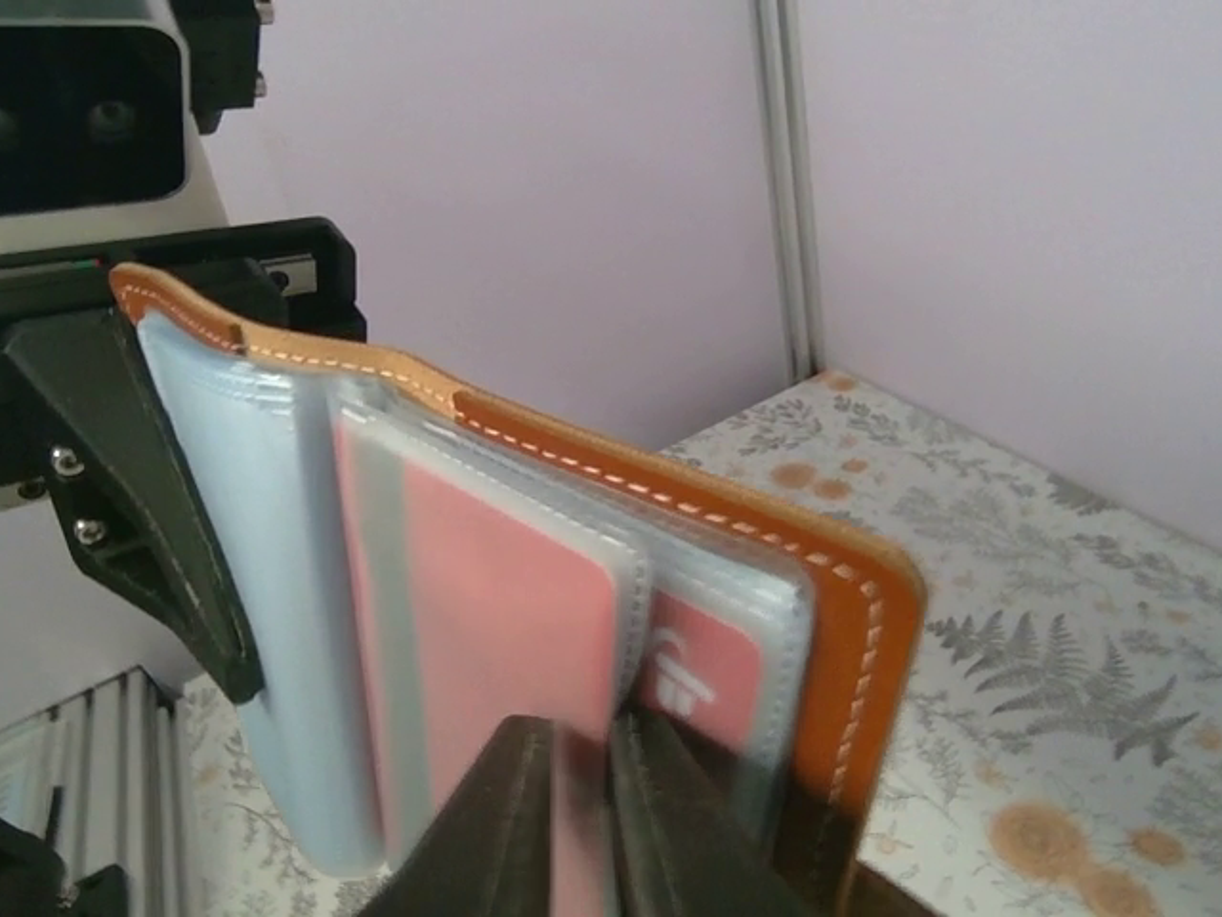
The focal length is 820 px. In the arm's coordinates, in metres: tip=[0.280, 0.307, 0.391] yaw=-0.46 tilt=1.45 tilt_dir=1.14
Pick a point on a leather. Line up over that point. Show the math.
Leather: at (862, 572)
Where the gripper would land: (592, 757)
Gap right in the picture ≈ 0.029 m
Gap up in the picture ≈ -0.005 m, ignoring height (the point only appears above the landing spot because of the viewpoint)
Picture right, in the arm's axes = (cos(yaw), sin(yaw)) = (cos(-0.46), sin(-0.46)) = (0.896, -0.444)
Picture up, in the arm's axes = (-sin(yaw), cos(yaw)) = (0.444, 0.896)
Move = gap right × picture right + gap up × picture up = 0.029 × (0.896, -0.444) + (-0.005) × (0.444, 0.896) = (0.024, -0.017) m
Target = tip + move = (0.280, 0.307) + (0.024, -0.017) = (0.304, 0.290) m
Length of the move = √(0.024² + (-0.017)²) = 0.029 m
Lined up already (within 0.02 m)? 0.029 ≥ 0.02, so no
